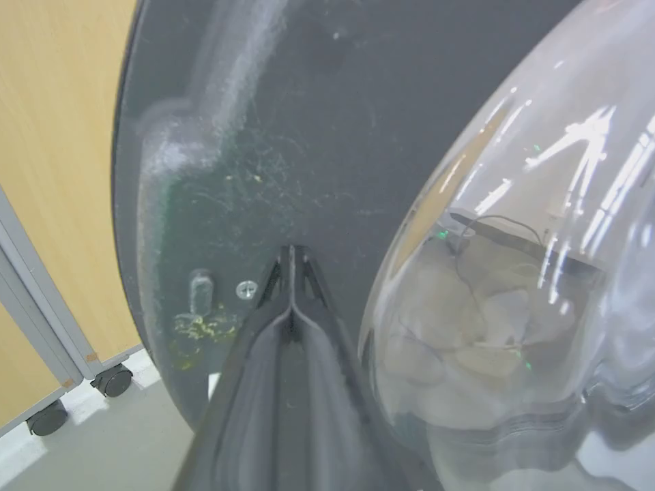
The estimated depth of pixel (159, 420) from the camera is 62 cm.
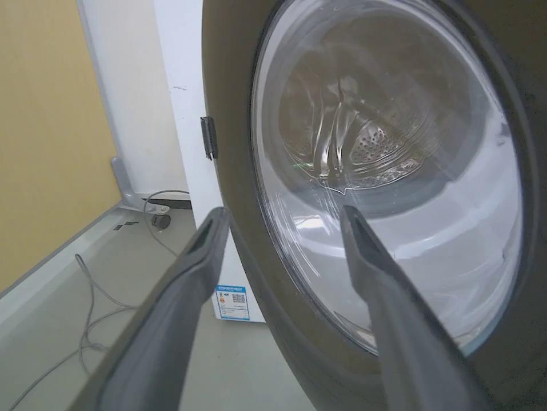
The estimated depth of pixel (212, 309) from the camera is 72 cm.
